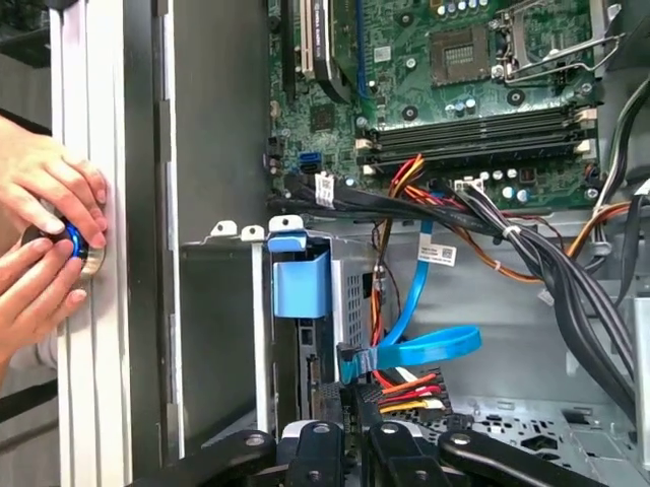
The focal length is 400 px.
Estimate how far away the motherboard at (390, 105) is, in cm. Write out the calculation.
Real size ≈ 24.0 cm
Edges: (270, 105), (595, 105)
Size in pixels = 595 − 270 = 325 px
Depth = focal length × real size / size in pixels = 400 × 24.0 / 325 = 29.5 cm
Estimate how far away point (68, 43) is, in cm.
46.1
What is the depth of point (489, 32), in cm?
29.1
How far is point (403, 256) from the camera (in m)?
0.324
